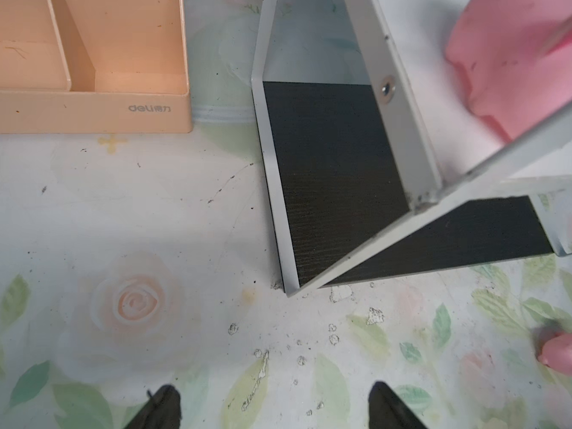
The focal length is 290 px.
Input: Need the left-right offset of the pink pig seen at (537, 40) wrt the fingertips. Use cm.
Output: 6.2 centimetres to the right
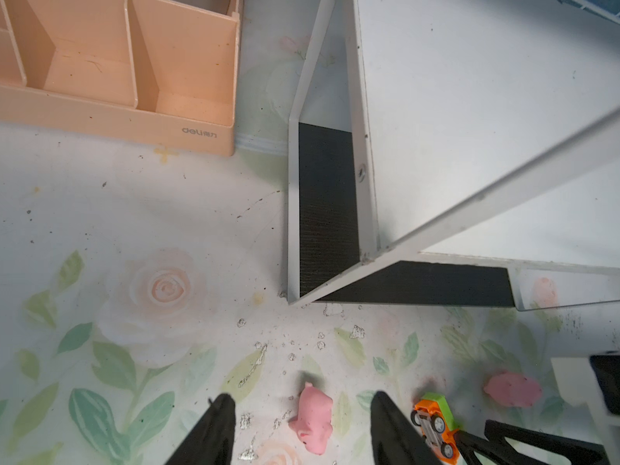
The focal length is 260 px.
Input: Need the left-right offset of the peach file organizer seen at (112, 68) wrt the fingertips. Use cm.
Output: 17.4 centimetres to the left
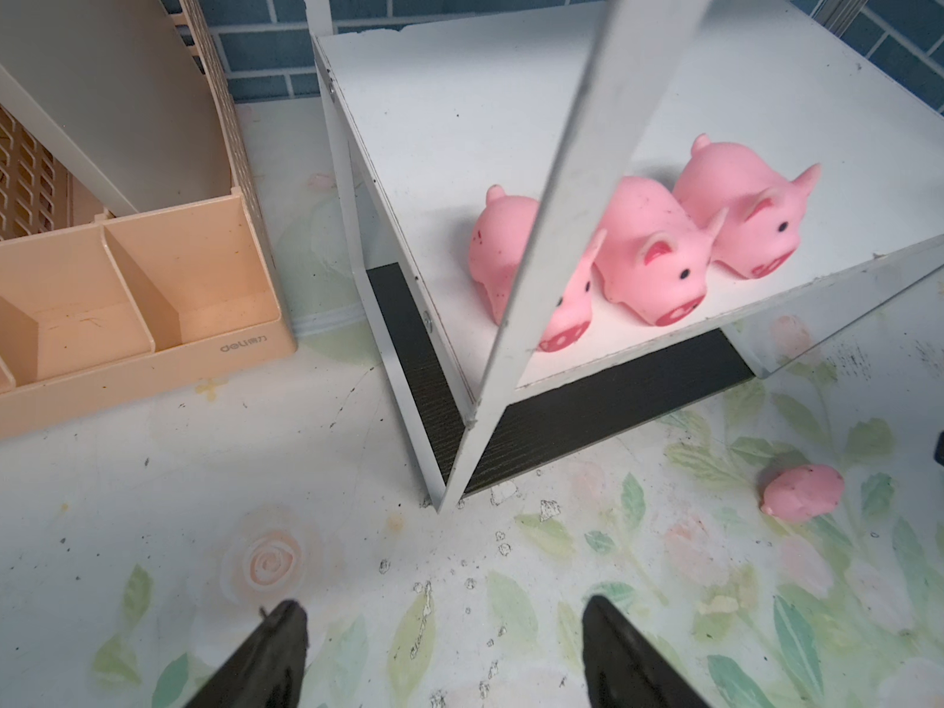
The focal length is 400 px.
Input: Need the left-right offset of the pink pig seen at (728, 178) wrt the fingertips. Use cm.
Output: 9.6 centimetres to the right
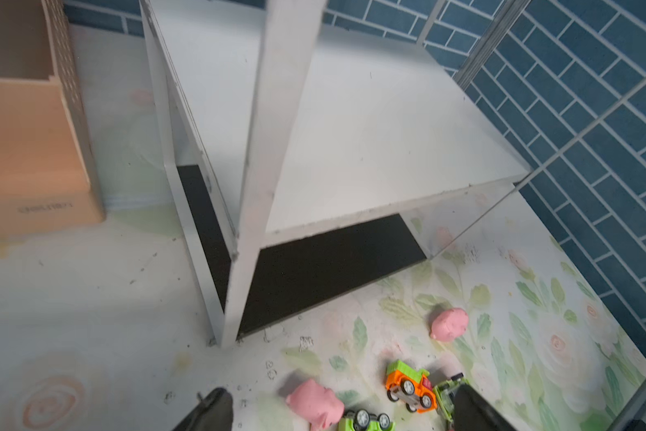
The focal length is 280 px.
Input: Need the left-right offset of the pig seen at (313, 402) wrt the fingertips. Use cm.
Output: 2.4 centimetres to the left
